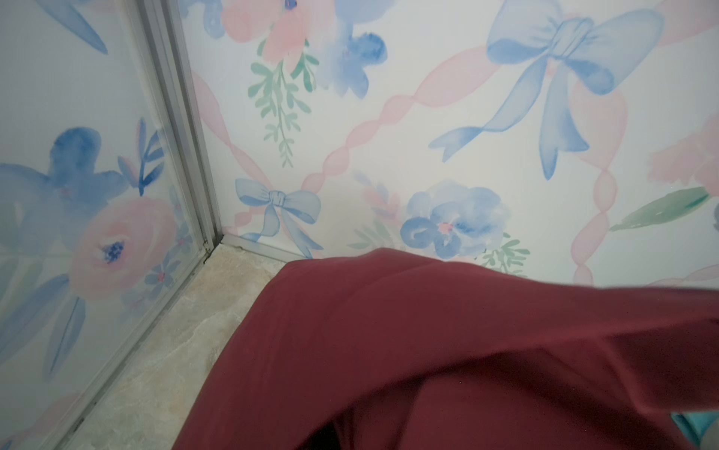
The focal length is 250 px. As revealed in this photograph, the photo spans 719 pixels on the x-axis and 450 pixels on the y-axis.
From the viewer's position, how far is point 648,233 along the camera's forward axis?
33.8cm

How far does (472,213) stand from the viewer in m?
0.366

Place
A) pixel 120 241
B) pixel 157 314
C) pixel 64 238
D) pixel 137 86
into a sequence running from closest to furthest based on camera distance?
1. pixel 64 238
2. pixel 137 86
3. pixel 120 241
4. pixel 157 314

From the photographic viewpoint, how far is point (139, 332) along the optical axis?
1.209ft

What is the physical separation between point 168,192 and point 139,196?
0.155 ft

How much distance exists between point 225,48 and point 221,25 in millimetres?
20

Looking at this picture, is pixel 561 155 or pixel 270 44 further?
pixel 561 155

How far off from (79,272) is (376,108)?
1.213ft

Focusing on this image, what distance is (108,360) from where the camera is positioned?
0.338 meters

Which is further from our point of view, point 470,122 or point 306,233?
point 306,233

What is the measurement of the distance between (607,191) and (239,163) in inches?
19.57

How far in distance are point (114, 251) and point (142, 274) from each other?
0.064 m

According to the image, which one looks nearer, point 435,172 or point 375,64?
point 375,64

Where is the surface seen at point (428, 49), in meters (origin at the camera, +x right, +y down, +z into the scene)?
(0.076, -0.172, 0.257)

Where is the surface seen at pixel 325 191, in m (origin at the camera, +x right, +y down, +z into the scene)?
(-0.044, -0.055, 0.385)

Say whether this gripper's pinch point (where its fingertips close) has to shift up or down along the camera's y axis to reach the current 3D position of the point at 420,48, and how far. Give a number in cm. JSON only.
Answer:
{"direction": "up", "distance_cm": 22.4}

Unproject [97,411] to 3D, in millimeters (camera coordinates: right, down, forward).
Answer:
(-277, 183, 271)

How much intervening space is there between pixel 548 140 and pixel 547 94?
50 mm

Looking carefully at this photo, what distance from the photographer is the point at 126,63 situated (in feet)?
0.861

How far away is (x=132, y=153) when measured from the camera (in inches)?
11.63

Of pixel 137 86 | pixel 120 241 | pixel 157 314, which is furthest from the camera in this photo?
pixel 157 314

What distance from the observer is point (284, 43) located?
274 millimetres

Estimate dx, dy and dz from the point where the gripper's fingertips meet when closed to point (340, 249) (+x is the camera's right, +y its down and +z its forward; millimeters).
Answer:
(-25, -17, 364)

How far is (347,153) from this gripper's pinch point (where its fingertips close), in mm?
288

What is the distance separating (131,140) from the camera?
291 millimetres

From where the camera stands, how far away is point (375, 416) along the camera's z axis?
0.066 m

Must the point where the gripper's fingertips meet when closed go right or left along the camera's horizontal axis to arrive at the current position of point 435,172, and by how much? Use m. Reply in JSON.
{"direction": "right", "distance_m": 0.110}
